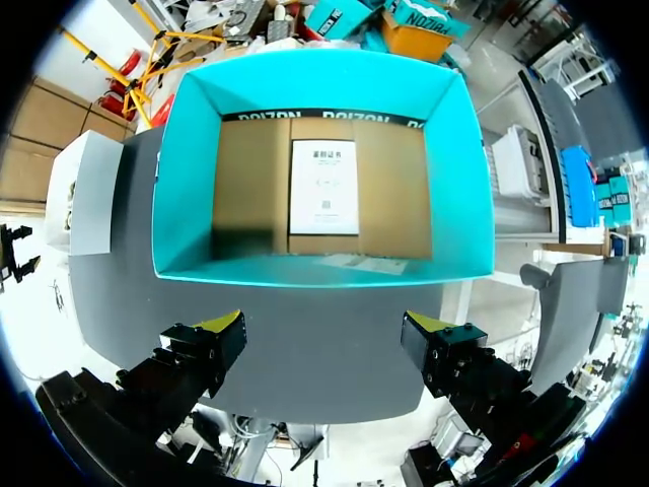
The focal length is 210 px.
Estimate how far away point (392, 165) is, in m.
0.343
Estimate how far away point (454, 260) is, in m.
0.278
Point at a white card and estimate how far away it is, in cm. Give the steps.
Pixel: (322, 169)
Edges: (291, 186), (357, 187)
Span in pixels = sqrt((357 - 291)^2 + (187 - 186)^2) = 66 px
Physical span: about 10.9 cm
Distance from the camera = focal length * physical span / span in pixels = 210 * 10.9 / 66 = 34.7 cm
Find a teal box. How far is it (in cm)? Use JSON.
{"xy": [224, 90], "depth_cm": 24.9}
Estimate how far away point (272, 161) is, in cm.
34.2
